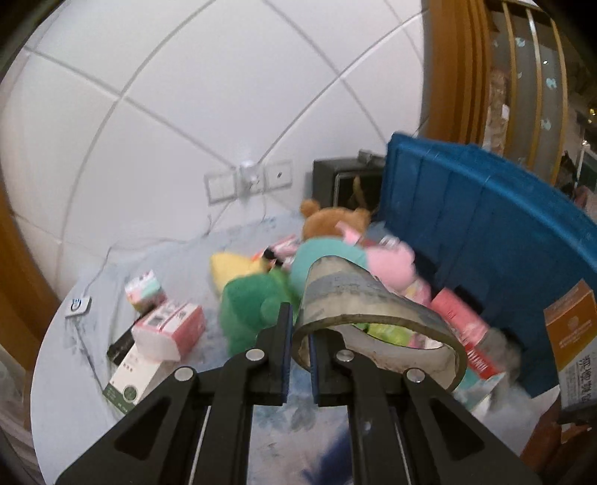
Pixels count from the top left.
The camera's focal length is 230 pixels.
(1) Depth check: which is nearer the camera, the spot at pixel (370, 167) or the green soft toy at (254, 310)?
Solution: the green soft toy at (254, 310)
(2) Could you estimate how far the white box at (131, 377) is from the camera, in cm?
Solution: approximately 25.5cm
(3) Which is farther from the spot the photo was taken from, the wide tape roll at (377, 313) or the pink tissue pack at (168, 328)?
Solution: the pink tissue pack
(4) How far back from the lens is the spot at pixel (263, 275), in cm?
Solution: approximately 35.7cm
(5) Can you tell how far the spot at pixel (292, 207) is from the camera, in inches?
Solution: approximately 28.5in
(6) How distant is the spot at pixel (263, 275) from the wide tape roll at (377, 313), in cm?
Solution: approximately 28.6cm
